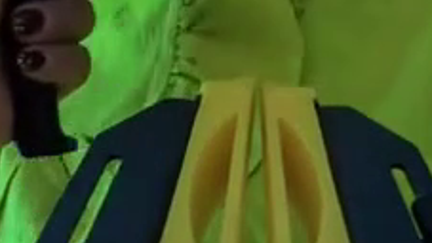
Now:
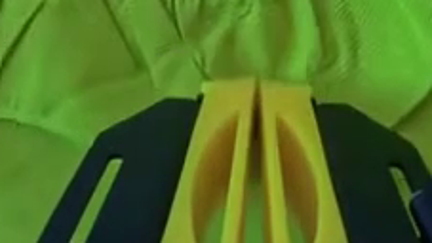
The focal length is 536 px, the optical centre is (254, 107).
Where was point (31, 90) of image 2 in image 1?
[12, 227]
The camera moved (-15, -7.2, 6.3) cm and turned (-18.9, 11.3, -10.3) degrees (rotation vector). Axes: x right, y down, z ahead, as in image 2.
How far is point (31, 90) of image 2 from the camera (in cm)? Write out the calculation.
In image 1: (12, 227)
Lens distortion: too large to triangulate
Depth ≈ 32.6 cm
